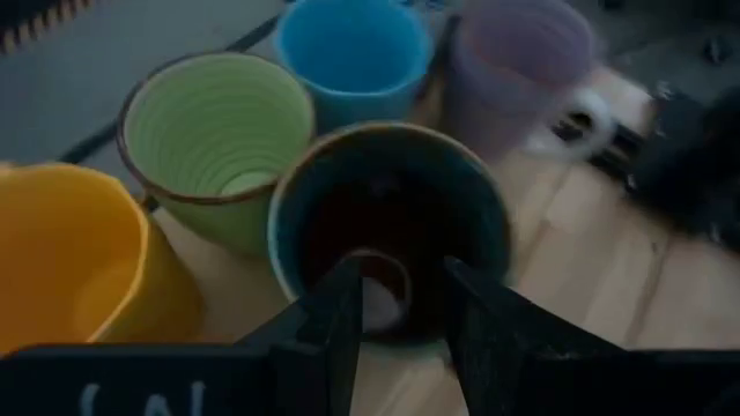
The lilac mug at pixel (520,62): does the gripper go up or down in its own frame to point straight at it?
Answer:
For pointing at the lilac mug at pixel (520,62), the required vertical shift in the gripper frame is up.
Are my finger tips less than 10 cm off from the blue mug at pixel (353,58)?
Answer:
No
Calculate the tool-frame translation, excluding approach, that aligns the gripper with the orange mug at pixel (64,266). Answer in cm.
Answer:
In the gripper frame, pointing the fingers straight at the orange mug at pixel (64,266) calls for a shift of 16.1 cm left and 3.1 cm down.
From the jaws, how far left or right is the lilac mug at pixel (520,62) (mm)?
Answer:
The off-center distance of the lilac mug at pixel (520,62) from the gripper centerline is 83 mm right.
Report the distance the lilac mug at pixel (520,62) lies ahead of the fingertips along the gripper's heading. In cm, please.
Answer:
Moving straight along its axis, the tool tip reaches the level of the lilac mug at pixel (520,62) after 15.7 cm.
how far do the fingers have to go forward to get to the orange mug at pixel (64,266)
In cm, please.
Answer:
Along the tool axis, the orange mug at pixel (64,266) sits beyond the tool tip by 6.4 cm.
